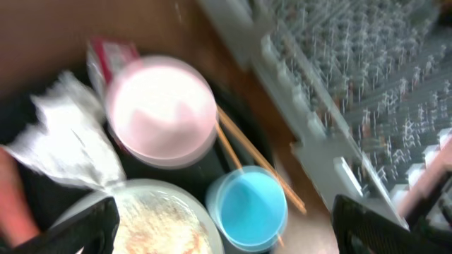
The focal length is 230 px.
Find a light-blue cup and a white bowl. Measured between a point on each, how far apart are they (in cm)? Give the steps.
Light-blue cup: at (246, 207), depth ≈ 26.7 cm
White bowl: at (162, 109), depth ≈ 30.4 cm
Difference in the image plane ≈ 16.0 cm
Depth difference = 30.4 - 26.7 = 3.7 cm
Total distance = √(difference in the image plane² + depth difference²) = √(16.0² + 3.7²) = 16.4 cm
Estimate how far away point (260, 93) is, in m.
0.370
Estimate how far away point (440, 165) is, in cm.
47.6
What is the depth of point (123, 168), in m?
0.273
